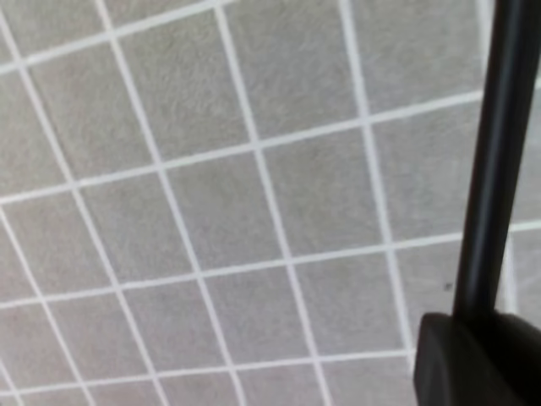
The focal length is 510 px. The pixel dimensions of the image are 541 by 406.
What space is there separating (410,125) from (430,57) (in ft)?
0.07

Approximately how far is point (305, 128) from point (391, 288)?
0.242ft

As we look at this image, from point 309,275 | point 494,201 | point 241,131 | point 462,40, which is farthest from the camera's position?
point 309,275

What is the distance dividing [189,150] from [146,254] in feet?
0.17

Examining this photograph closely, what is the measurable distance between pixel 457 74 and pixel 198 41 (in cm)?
8.7

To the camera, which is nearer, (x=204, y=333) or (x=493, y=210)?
(x=493, y=210)

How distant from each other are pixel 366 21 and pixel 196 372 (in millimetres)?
167

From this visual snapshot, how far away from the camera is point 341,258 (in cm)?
20.3

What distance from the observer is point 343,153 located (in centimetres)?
18.5

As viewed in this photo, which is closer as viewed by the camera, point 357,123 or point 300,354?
point 357,123

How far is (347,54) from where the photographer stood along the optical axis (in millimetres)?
171

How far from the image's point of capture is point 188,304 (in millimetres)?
226

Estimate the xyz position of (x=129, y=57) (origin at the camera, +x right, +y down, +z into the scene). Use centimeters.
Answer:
(-4.7, -5.8, 18.6)

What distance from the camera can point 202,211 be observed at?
206 millimetres

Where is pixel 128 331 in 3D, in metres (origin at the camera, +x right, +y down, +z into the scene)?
(-0.062, 0.052, 0.239)

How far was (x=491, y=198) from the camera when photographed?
0.10 meters

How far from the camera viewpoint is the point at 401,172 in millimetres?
185

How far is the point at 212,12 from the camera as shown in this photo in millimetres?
174

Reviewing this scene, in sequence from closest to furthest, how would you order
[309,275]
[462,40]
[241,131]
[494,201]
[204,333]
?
1. [494,201]
2. [462,40]
3. [241,131]
4. [309,275]
5. [204,333]

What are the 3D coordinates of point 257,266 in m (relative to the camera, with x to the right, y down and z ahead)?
(-0.002, 0.020, 0.211)

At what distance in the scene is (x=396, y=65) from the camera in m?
0.17

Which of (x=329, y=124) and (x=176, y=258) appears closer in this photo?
(x=329, y=124)

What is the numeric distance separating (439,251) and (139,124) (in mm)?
123
